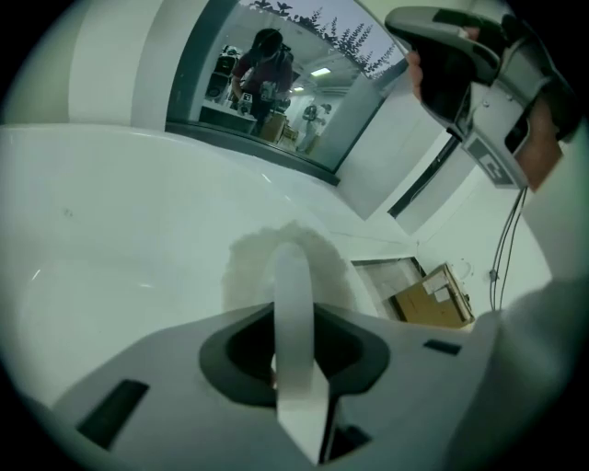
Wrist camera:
The extra depth of point (x=398, y=218) over point (x=367, y=207) is 535 mm.
Between point (x=391, y=181) and point (x=342, y=170), the greater distance from the camera belongs to point (x=342, y=170).
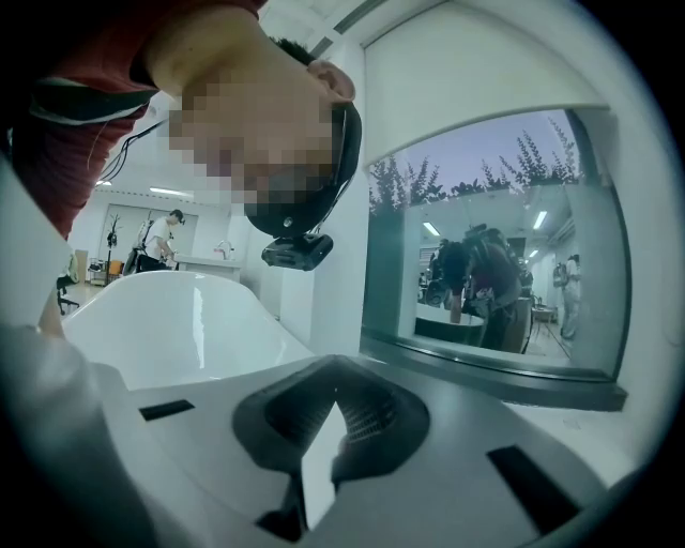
The extra depth of point (x=405, y=346) over point (x=346, y=213) is 76 mm.
Between point (x=470, y=361) and point (x=406, y=230), the greater distance from the camera belongs to point (x=406, y=230).
